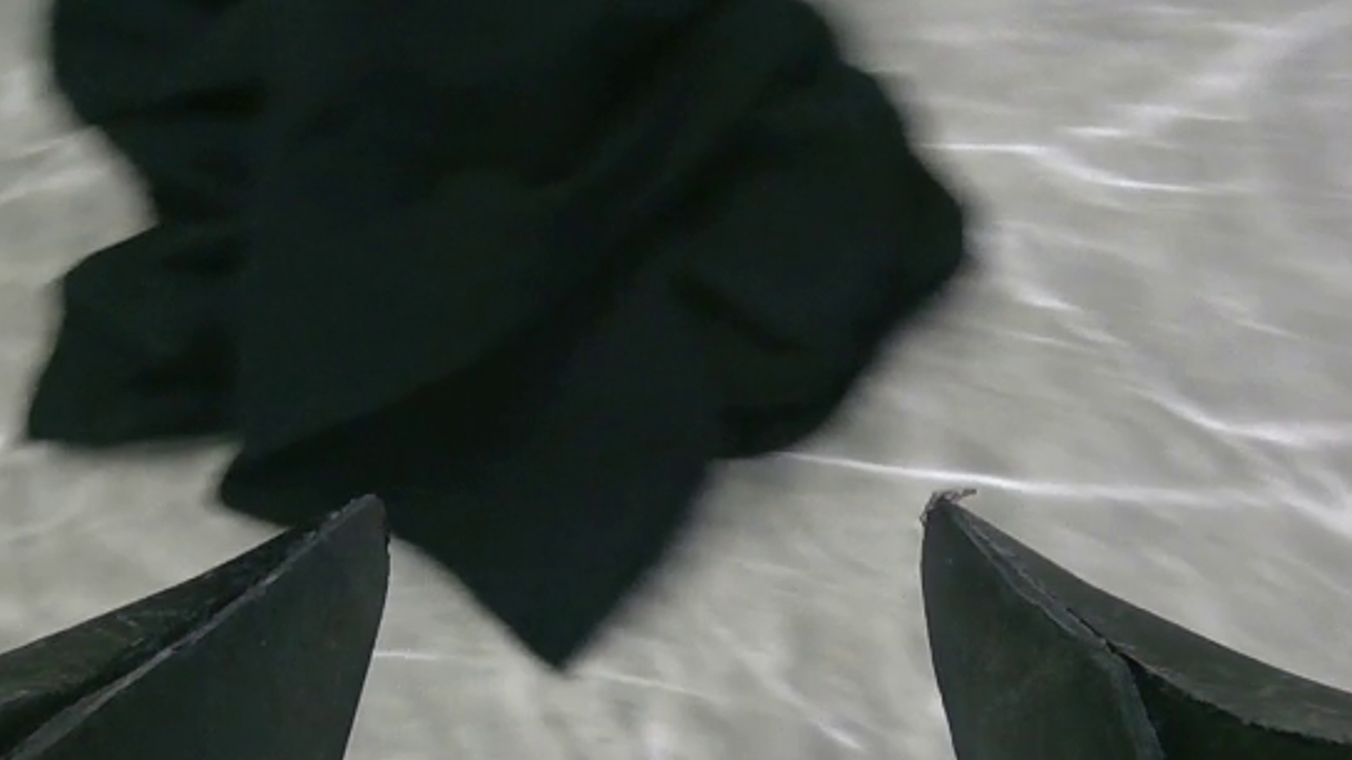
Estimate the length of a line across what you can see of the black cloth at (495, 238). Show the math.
Actual size ≈ 25.7 cm
Endpoints: (135, 238), (963, 238)
Size in pixels = 963 - 135 = 828 px
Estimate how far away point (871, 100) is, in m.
0.246
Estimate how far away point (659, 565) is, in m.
0.298
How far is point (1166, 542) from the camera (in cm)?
29.3
